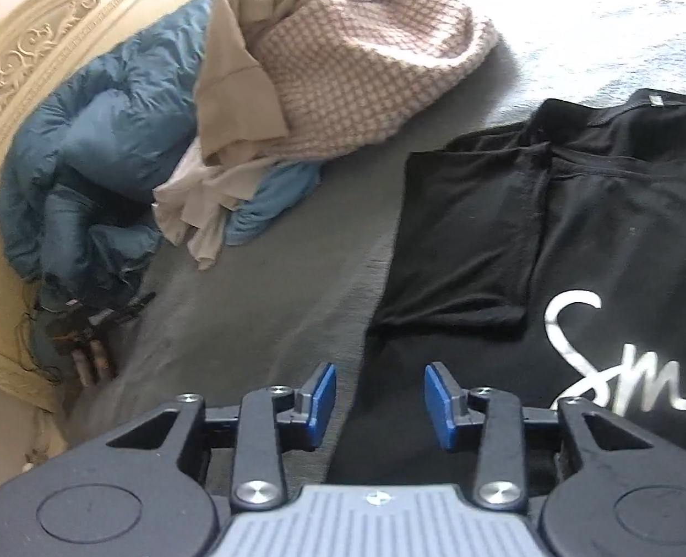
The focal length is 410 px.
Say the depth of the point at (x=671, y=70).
24.7cm
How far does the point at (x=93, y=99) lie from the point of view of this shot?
73.8cm
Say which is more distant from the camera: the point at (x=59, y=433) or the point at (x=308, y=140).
the point at (x=59, y=433)
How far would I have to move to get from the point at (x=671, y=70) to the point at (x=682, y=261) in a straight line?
21.5cm
